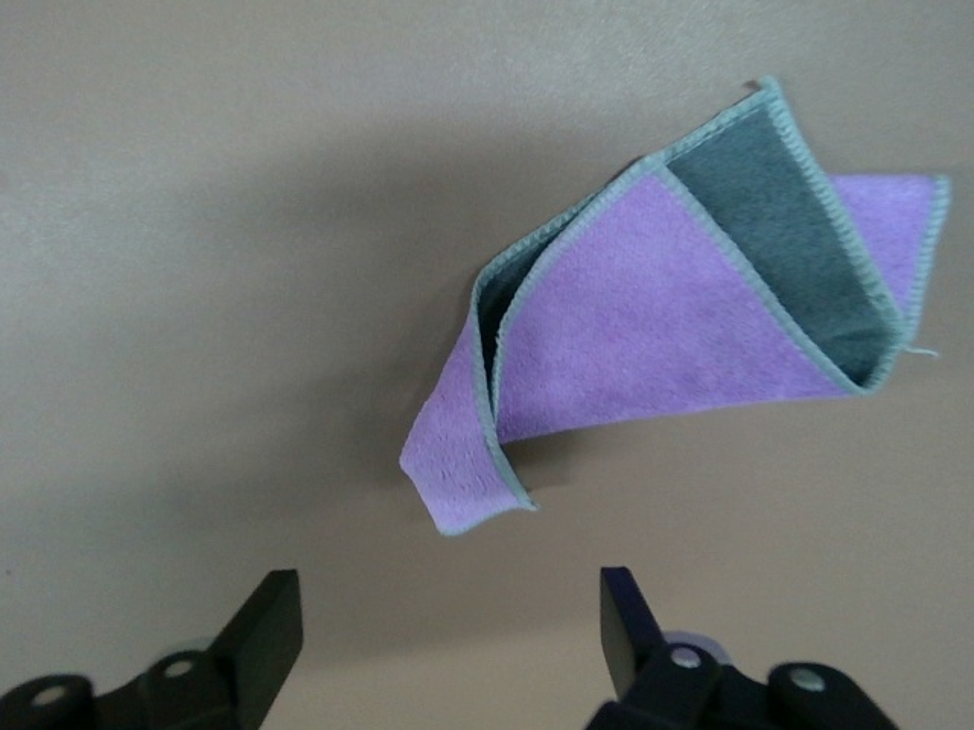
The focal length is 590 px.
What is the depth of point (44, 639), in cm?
32.6
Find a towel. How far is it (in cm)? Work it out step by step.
Location: (728, 274)
Opposite edges: (419, 490), (913, 175)
Span in the image = √((913 − 419)² + (490 − 175)²) = 586 px
Physical span ≈ 22.3 cm
Depth = focal length × physical span / span in the image = 590 × 22.3 / 586 = 22.5 cm
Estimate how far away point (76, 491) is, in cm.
28.6
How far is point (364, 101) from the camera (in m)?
0.212
